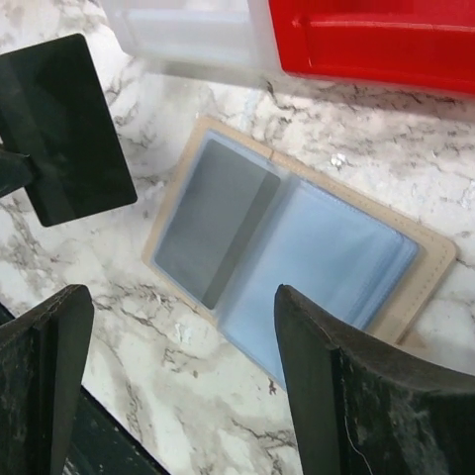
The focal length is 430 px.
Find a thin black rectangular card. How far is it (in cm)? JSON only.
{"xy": [53, 127], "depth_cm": 20.2}
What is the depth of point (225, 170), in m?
0.247
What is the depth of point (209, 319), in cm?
25.4
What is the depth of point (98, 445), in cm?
31.7
